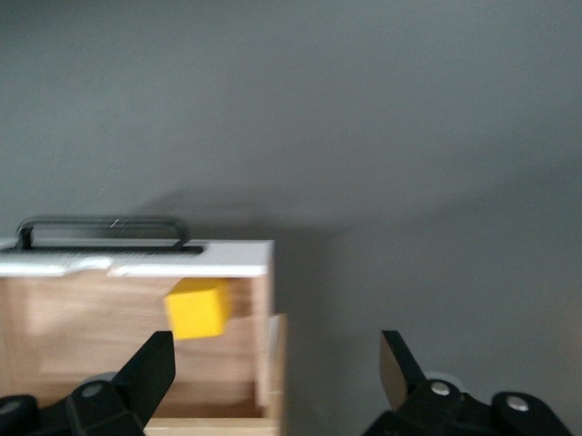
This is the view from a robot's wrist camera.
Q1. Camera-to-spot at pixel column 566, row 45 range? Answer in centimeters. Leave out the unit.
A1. 43.4

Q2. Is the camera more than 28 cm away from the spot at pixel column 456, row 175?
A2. Yes.

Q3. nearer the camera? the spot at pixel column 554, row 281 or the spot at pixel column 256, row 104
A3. spot at pixel column 256, row 104

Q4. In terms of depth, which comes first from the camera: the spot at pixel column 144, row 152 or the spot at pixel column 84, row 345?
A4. spot at pixel column 84, row 345

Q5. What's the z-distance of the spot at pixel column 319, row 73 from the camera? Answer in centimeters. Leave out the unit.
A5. 43.9

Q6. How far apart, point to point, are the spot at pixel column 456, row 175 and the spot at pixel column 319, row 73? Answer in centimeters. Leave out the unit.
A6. 22.9

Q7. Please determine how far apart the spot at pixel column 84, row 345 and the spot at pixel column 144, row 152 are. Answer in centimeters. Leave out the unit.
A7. 24.6

